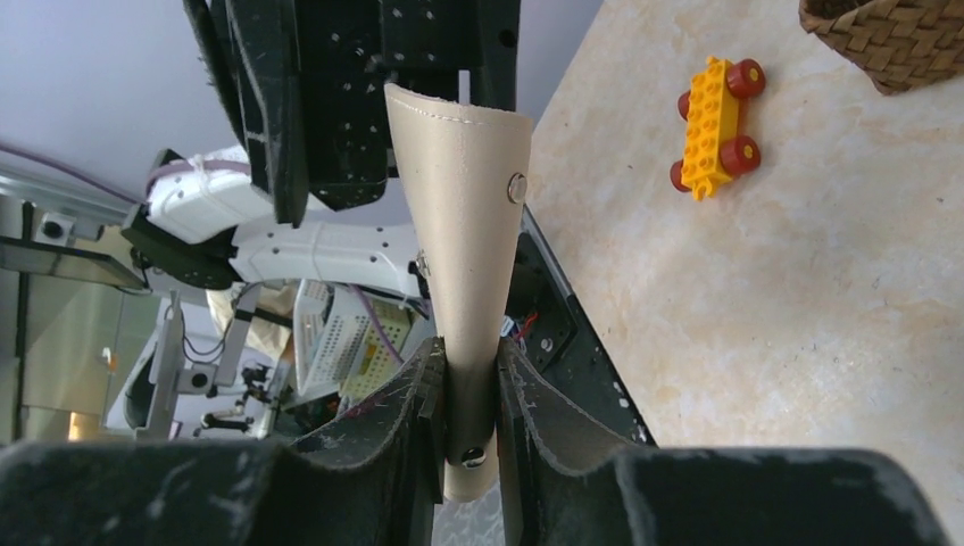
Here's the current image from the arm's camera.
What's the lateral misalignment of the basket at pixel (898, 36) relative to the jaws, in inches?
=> 8.2 in right.
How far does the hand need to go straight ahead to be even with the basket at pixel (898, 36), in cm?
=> 16.2 cm.
